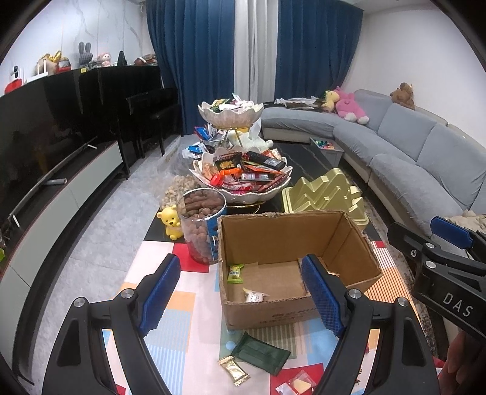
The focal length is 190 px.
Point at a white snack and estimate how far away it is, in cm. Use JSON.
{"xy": [254, 295], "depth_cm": 32.6}
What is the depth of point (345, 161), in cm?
168.6
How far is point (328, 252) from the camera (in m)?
0.368
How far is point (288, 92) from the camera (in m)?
2.156
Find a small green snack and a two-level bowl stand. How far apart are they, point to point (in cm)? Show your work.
Small green snack: at (235, 272), depth: about 35.7 cm
Two-level bowl stand: at (243, 170), depth: about 47.3 cm
Gap in the image plane: about 22.5 cm
Depth gap = 47.3 - 35.7 = 11.6 cm
Straight-line distance = sqrt(gap in the image plane^2 + depth gap^2) = sqrt(22.5^2 + 11.6^2) = 25.3 cm
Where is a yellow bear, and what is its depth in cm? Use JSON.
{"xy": [170, 221], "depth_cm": 42.4}
